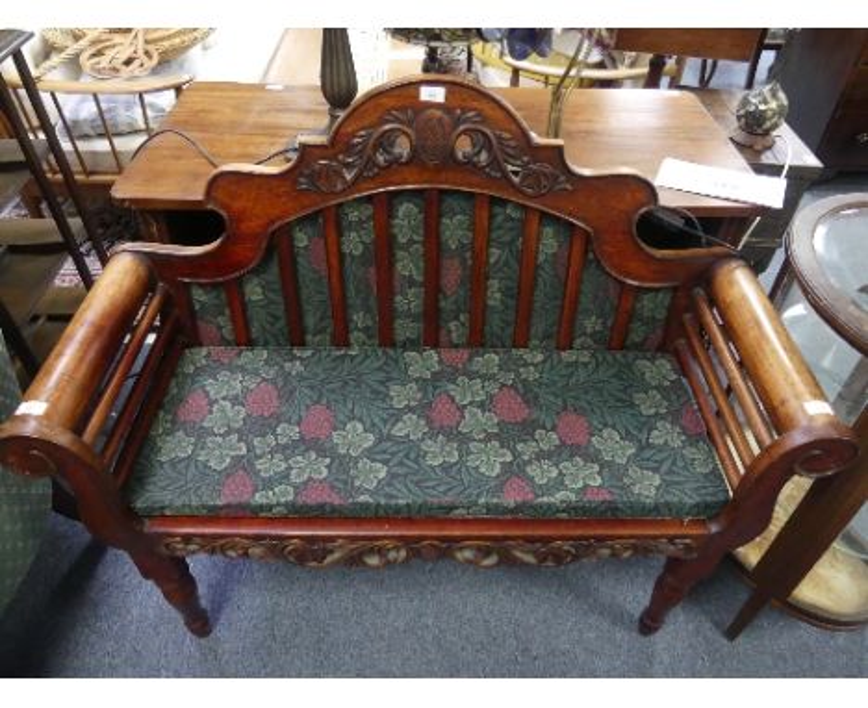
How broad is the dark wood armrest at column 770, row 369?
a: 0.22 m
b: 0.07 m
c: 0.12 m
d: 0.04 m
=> c: 0.12 m
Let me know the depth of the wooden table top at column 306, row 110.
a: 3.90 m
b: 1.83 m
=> b: 1.83 m
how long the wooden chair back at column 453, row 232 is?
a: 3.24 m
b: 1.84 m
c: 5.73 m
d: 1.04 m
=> d: 1.04 m
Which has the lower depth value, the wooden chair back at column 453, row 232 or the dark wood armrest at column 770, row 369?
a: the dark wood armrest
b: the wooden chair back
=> a: the dark wood armrest
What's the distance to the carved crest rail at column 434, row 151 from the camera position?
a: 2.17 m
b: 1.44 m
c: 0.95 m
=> b: 1.44 m
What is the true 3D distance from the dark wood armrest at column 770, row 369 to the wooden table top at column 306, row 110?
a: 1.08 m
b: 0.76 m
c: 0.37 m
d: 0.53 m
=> a: 1.08 m
